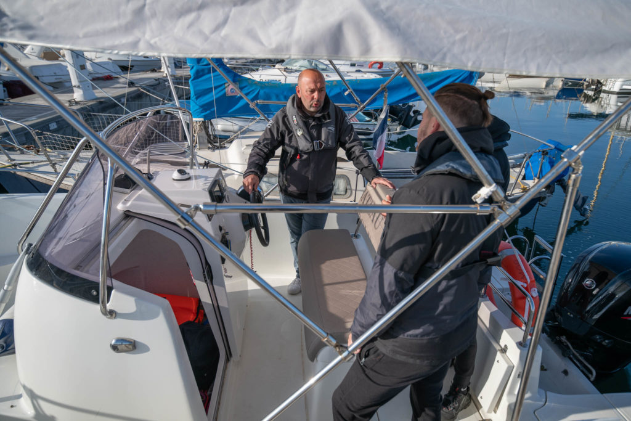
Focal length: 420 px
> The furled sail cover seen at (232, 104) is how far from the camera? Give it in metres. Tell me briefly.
That's 3.98 metres.
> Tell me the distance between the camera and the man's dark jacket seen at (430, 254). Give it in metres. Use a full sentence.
The camera is 1.26 metres from the man's dark jacket seen at (430, 254).
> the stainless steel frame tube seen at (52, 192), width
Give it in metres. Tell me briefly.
It's about 0.03 metres across.
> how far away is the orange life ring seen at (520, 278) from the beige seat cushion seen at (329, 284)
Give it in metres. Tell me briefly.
~0.98 metres
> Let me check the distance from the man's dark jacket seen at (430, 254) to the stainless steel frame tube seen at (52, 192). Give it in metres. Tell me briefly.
That's roughly 1.56 metres.
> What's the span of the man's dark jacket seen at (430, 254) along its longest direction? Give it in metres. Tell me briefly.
Around 0.71 metres, longest side.
